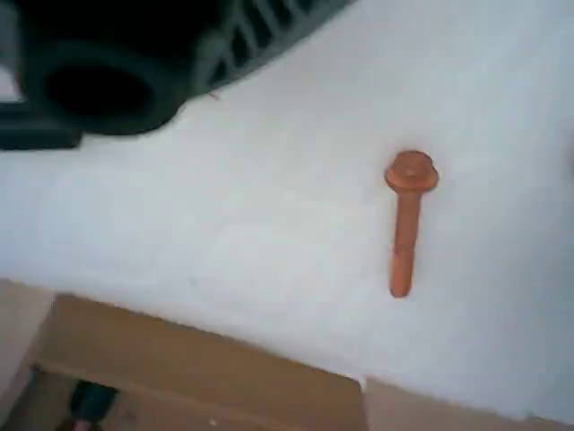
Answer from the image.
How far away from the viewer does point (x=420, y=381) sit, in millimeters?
259 mm
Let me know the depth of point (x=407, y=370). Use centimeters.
26.3 cm
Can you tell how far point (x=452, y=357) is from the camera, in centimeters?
26.2 cm
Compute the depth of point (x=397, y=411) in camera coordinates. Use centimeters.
24.9 cm
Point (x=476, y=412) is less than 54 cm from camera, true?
Yep
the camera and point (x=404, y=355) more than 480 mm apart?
Nope
